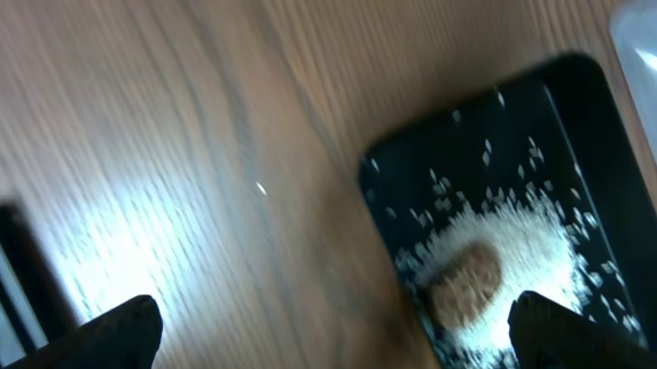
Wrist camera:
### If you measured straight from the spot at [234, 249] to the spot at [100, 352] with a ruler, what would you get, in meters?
0.184 metres

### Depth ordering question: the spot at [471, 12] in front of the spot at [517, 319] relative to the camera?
nope

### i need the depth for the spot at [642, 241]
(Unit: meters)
0.269 metres

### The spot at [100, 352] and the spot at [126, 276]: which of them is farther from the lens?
the spot at [126, 276]

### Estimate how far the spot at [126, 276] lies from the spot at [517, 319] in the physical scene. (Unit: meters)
0.237 metres

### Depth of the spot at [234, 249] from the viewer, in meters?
0.254 metres

